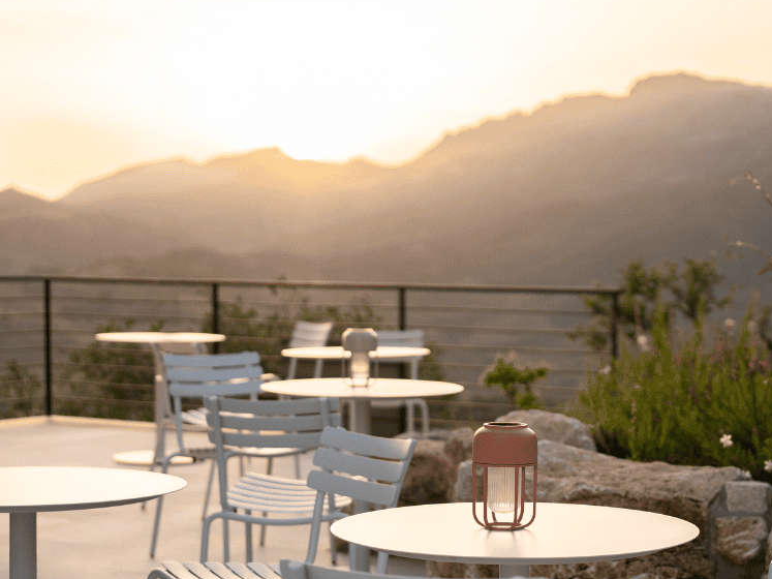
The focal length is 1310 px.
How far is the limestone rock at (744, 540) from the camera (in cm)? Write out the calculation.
Endpoints: (717, 536), (767, 536)
Actual size ≈ 14.3 cm
Apparent size = 767 − 717 = 50 px
Distance from the camera = focal length × actual size / apparent size = 1310 × 14.3 / 50 = 374.7 cm
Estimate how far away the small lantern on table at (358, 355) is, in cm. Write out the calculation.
Endpoints: (359, 328), (359, 385)
Actual size ≈ 23.3 cm
Apparent size = 385 − 328 = 57 px
Distance from the camera = focal length × actual size / apparent size = 1310 × 23.3 / 57 = 535.5 cm
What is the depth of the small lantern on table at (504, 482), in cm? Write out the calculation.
Endpoints: (504, 421), (504, 530)
Actual size ≈ 20.8 cm
Apparent size = 530 − 421 = 109 px
Distance from the camera = focal length × actual size / apparent size = 1310 × 20.8 / 109 = 250.0 cm
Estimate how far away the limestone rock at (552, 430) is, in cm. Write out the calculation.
Endpoints: (497, 418), (591, 434)
Actual size ≈ 34.2 cm
Apparent size = √((591 − 497)² + (434 − 418)²) = 95 px
Distance from the camera = focal length × actual size / apparent size = 1310 × 34.2 / 95 = 471.6 cm
